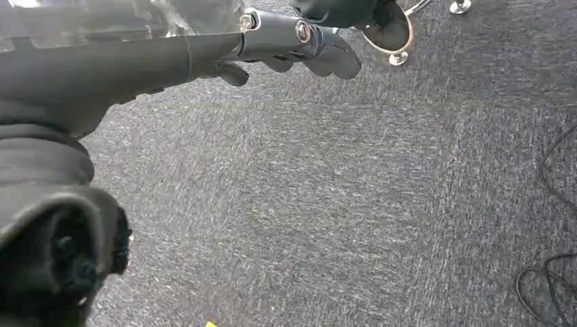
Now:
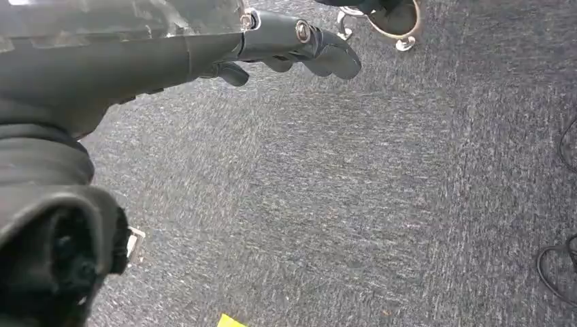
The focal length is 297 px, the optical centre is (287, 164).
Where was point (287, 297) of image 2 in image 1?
[272, 307]
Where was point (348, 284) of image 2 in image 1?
[333, 296]
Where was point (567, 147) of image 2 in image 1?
[549, 169]
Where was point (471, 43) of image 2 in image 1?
[462, 62]
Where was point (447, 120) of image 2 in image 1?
[435, 137]
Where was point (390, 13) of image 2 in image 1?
[383, 29]
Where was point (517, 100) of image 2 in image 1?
[503, 120]
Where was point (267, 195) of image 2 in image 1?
[256, 203]
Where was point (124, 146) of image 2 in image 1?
[116, 147]
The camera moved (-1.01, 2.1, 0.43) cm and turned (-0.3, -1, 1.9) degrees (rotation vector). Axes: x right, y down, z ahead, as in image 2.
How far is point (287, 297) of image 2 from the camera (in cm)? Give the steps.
Same point in image 1: (272, 307)
Lens distortion: small
Corrected for the turn = (272, 307) rotated by (0.3, 1, -1.9) degrees = (282, 305)
Parallax in y = 305 − 297 = 8 px, too small to triangulate
Depth ≈ 63.6 cm
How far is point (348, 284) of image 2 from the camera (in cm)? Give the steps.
Same point in image 1: (333, 296)
Lens distortion: small
Corrected for the turn = (333, 296) rotated by (0.3, 1, -1.9) degrees = (343, 293)
Parallax in y = 293 − 284 = 9 px, too small to triangulate
Depth ≈ 58.4 cm
